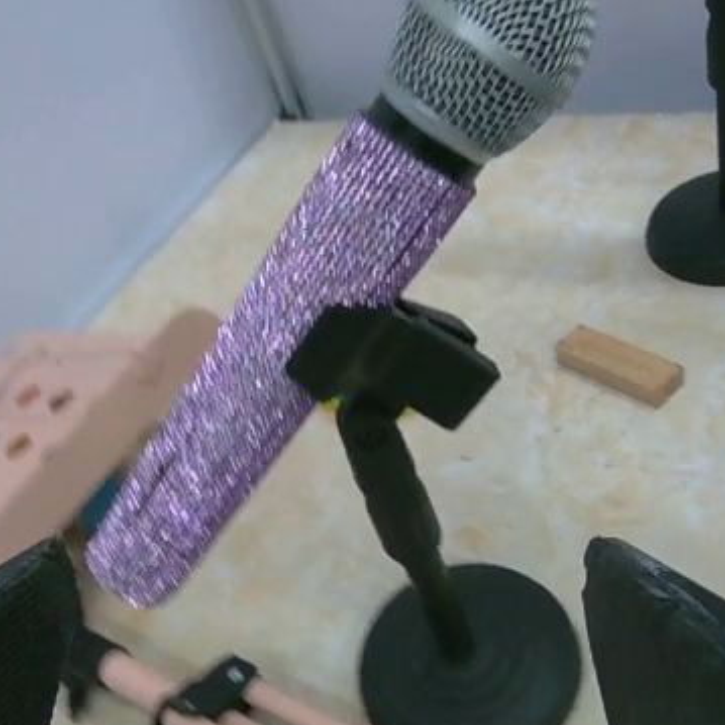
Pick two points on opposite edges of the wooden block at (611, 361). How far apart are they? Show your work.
Actual size ≈ 7.7 cm
Edge pixels: (561, 339), (676, 390)
Size in pixels = √((676 - 561)² + (390 - 339)²) = 126 px
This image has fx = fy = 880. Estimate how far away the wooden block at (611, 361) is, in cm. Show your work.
Distance from the camera = focal length · actual size / size in pixels = 880 · 7.7 / 126 = 53.8 cm
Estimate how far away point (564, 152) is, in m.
0.71
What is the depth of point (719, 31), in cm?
47.7
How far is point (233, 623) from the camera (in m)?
0.50
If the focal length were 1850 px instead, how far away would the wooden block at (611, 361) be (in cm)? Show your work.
Distance from the camera = focal length · actual size / size in pixels = 1850 · 7.7 / 126 = 113.1 cm
